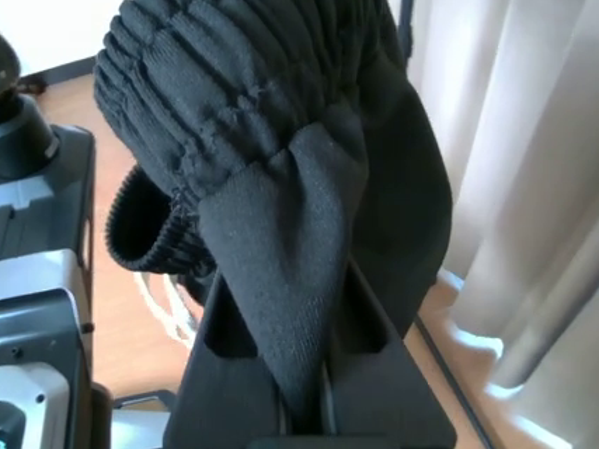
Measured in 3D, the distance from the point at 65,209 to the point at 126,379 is 0.906 m.
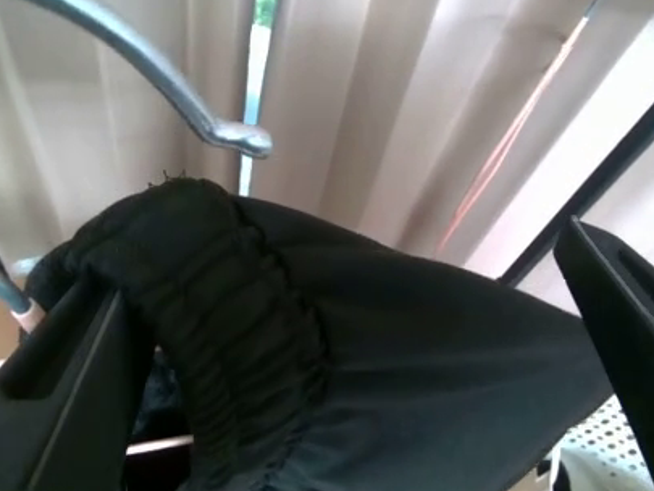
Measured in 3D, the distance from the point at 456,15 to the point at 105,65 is 0.483 m.
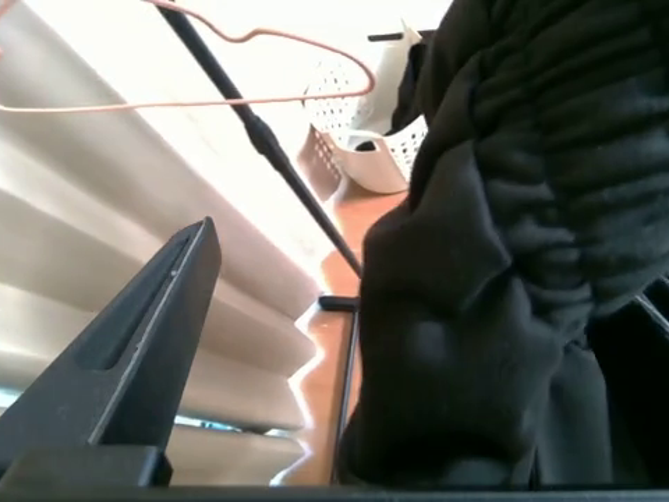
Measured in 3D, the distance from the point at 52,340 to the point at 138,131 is 0.305 m.
